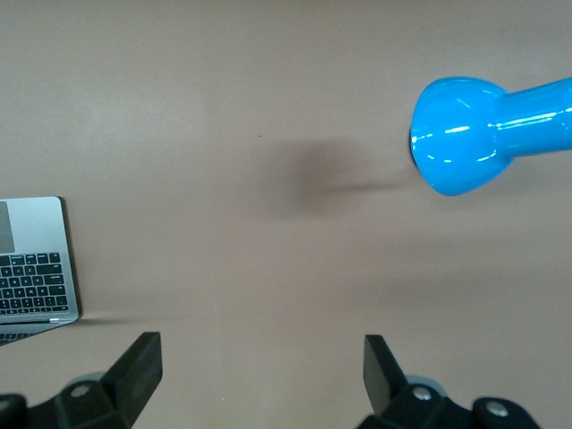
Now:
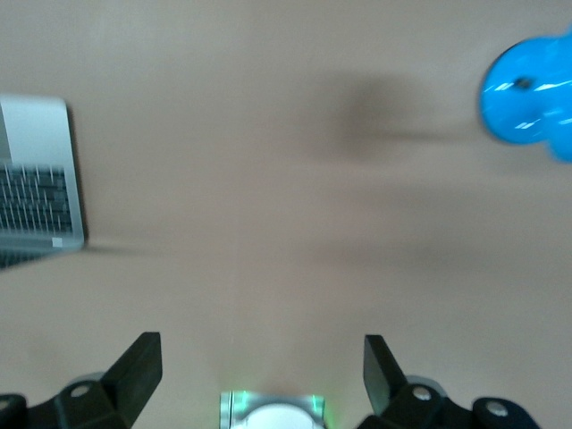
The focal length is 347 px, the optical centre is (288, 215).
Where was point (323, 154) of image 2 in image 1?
[283, 213]
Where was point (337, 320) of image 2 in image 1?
[322, 368]
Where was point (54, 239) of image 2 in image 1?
[51, 317]
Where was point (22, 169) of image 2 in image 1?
[24, 258]
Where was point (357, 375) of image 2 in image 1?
[352, 425]
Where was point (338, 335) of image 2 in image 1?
[326, 383]
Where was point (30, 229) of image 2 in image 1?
[30, 310]
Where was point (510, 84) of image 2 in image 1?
[431, 133]
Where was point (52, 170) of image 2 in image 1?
[49, 257]
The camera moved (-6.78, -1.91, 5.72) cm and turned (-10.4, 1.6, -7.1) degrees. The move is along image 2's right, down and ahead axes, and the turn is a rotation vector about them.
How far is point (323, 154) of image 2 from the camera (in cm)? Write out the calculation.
Match in image 1: (283, 213)
Lens distortion: small
Without the rotation = (283, 213) rotated by (10.4, -1.6, 7.1) degrees = (277, 148)
Parallax in x = 277 - 323 = -46 px
Pixels from centre = 277 - 288 = -11 px
Depth = (focal length * move right - pixels from centre * move ahead) / parallax = (347 * (-6.78) - (-11) * 5.72) / (-46) = (-2352.66 - (-62.92)) / (-46) = -2289.74 / (-46) = 49.8 cm
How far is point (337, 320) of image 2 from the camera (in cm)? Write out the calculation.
Match in image 1: (322, 368)
Lens distortion: small
Without the rotation = (322, 368) rotated by (10.4, -1.6, 7.1) degrees = (296, 300)
Parallax in x = 296 - 337 = -41 px
Pixels from centre = 296 - 288 = 8 px
Depth = (focal length * move right - pixels from centre * move ahead) / parallax = (347 * (-6.78) - 8 * 5.72) / (-41) = (-2352.66 - 45.76) / (-41) = -2398.42 / (-41) = 58.5 cm
